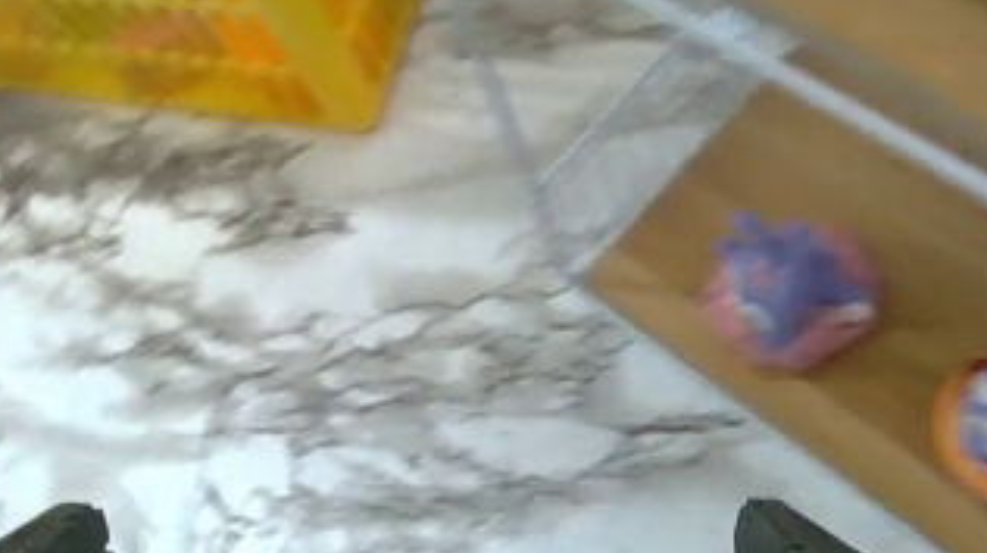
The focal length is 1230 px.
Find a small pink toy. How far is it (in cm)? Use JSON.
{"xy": [788, 295], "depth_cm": 42.8}
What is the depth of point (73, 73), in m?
0.611
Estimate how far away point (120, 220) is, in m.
0.609
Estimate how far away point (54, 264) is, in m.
0.610
